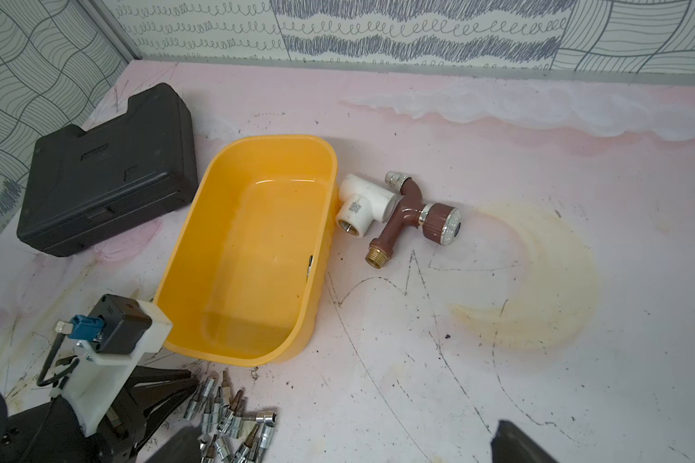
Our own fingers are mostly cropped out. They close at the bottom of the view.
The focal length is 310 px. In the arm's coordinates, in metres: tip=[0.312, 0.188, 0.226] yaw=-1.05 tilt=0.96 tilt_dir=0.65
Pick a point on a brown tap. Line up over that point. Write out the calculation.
Brown tap: pixel (437, 218)
Going straight down, the gripper lands at: (387, 440)
Offset right in the picture ≈ 0.064 m
Offset up in the picture ≈ 0.186 m
Picture right, in the arm's axes = (cos(yaw), sin(yaw)) = (cos(-1.05), sin(-1.05)) = (0.498, -0.867)
Picture up, in the arm's axes = (-sin(yaw), cos(yaw)) = (0.867, 0.498)
Move = offset right × picture right + offset up × picture up = 0.064 × (0.498, -0.867) + 0.186 × (0.867, 0.498) = (0.193, 0.037) m
Target = tip + move = (0.312, 0.188) + (0.193, 0.037) = (0.505, 0.225) m
Length of the move = √(0.193² + 0.037²) = 0.197 m
Already lined up (within 0.02 m)? 0.197 ≥ 0.02, so no
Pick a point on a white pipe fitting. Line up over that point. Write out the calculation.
White pipe fitting: pixel (369, 203)
Going straight down, the gripper lands at: (387, 440)
Offset right in the picture ≈ -0.004 m
Offset up in the picture ≈ 0.216 m
Picture right, in the arm's axes = (cos(yaw), sin(yaw)) = (cos(-1.05), sin(-1.05)) = (0.498, -0.867)
Picture up, in the arm's axes = (-sin(yaw), cos(yaw)) = (0.867, 0.498)
Move = offset right × picture right + offset up × picture up = -0.004 × (0.498, -0.867) + 0.216 × (0.867, 0.498) = (0.185, 0.111) m
Target = tip + move = (0.312, 0.188) + (0.185, 0.111) = (0.497, 0.299) m
Length of the move = √(0.185² + 0.111²) = 0.216 m
Already lined up (within 0.02 m)? 0.216 ≥ 0.02, so no
